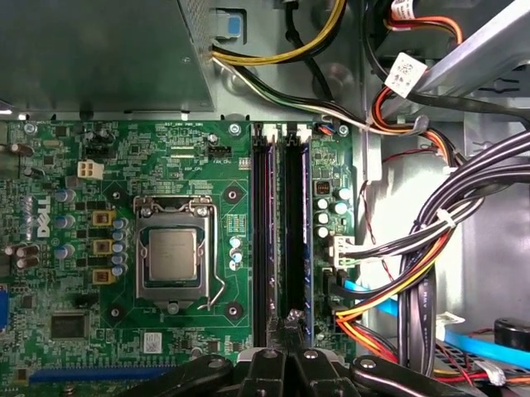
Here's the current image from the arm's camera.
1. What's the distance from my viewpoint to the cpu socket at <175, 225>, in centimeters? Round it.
It's about 21 cm away.
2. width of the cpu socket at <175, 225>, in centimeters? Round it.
Something like 5 cm.
